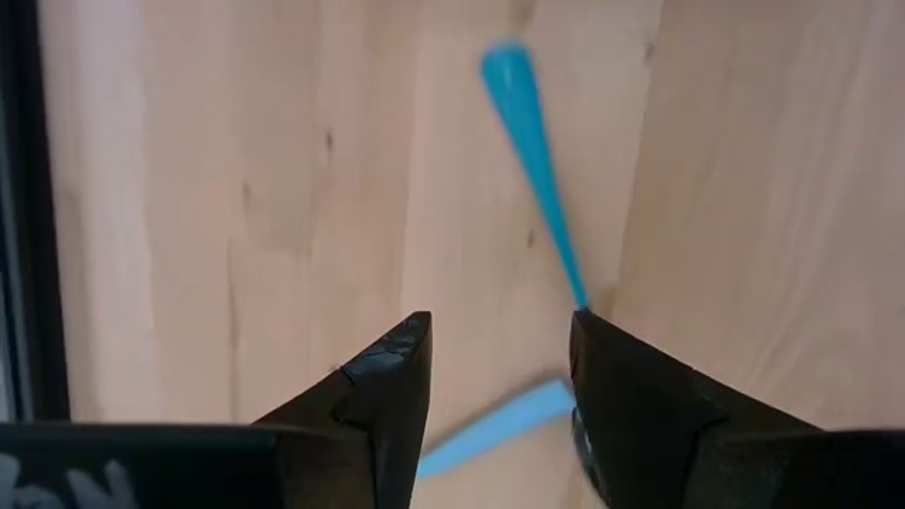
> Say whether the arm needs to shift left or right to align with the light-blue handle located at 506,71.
Right
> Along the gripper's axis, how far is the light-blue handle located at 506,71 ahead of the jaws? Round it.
11 centimeters
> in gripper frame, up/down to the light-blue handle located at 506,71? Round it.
Up by 6 centimeters
